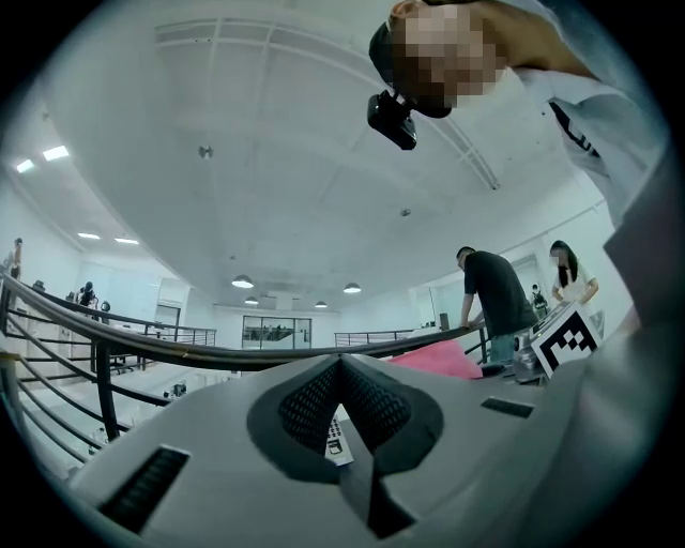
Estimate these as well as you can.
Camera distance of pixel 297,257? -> 5.021 m
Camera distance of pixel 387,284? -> 5.052 m
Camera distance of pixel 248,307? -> 6.250 m
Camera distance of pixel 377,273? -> 5.441 m
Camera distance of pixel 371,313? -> 6.095 m
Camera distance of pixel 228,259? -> 4.520 m
